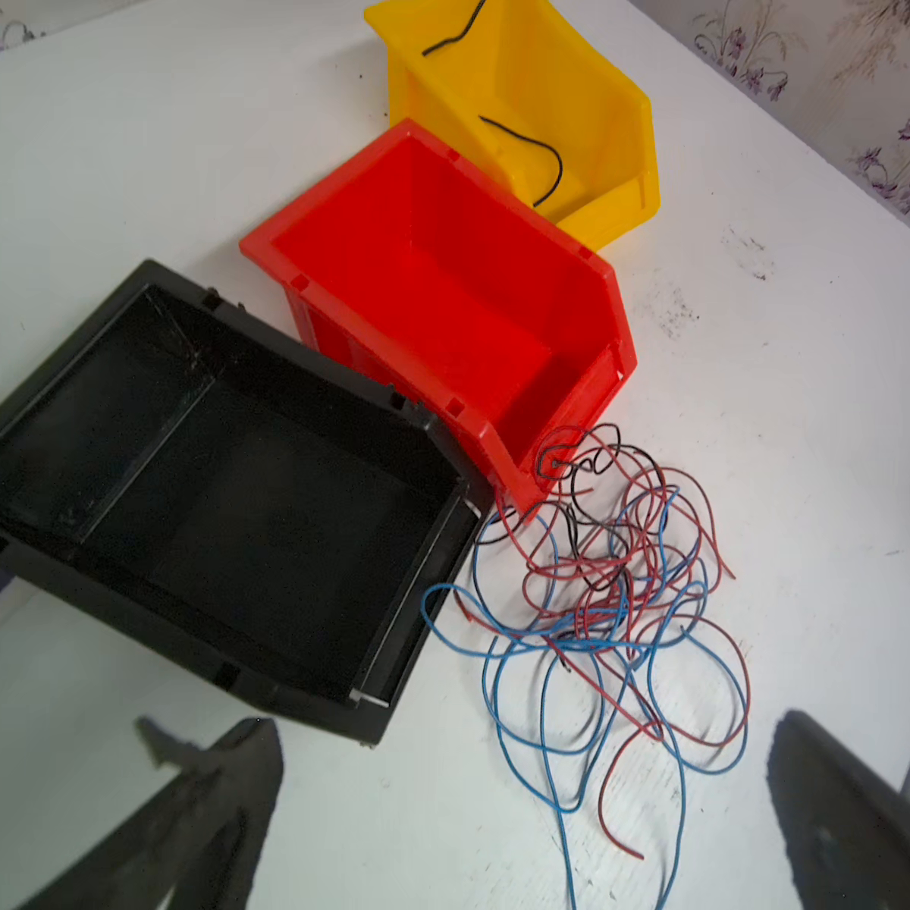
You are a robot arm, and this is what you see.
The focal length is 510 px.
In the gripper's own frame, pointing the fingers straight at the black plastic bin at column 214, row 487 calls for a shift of 0.160 m left and 0.048 m down.
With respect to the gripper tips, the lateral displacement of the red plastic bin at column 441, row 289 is 0.055 m left.
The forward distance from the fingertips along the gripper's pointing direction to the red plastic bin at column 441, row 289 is 0.283 m.
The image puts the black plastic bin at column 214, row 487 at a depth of 0.263 m.
